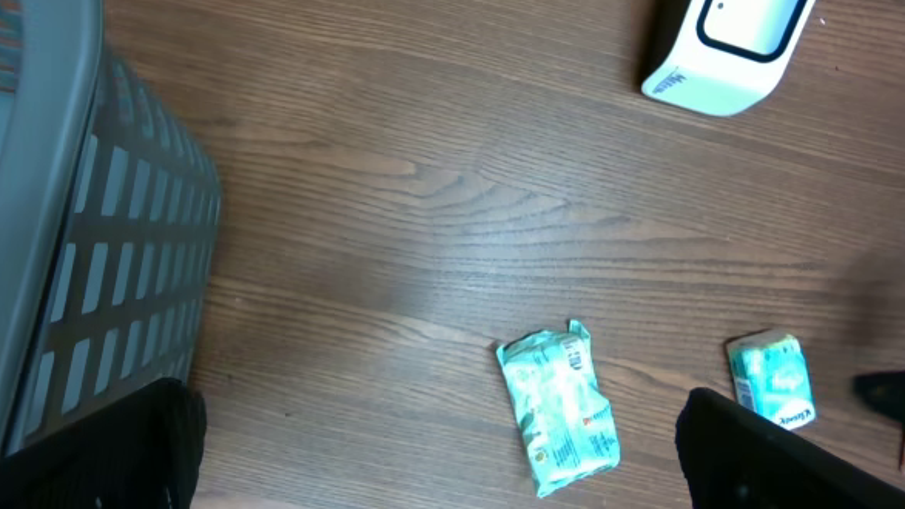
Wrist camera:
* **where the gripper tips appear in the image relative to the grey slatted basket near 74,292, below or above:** below
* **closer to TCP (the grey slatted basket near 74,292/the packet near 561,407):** the grey slatted basket
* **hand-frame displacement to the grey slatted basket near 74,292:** left: 12.3 cm / down: 2.1 cm / forward: 7.3 cm
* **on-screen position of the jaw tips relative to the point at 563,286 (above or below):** below
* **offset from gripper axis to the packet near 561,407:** right: 9.7 cm / down: 21.8 cm
